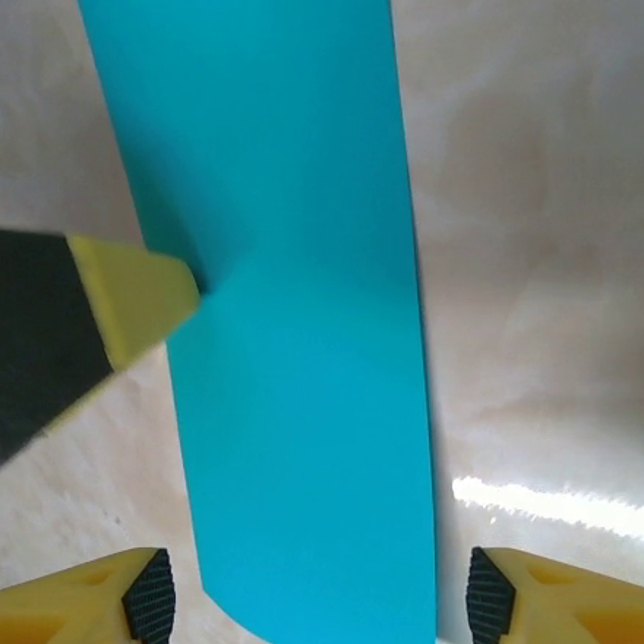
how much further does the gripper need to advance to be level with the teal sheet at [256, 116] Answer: The teal sheet at [256, 116] is 8.9 cm ahead.
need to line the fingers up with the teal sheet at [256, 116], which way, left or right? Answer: Easy: left.
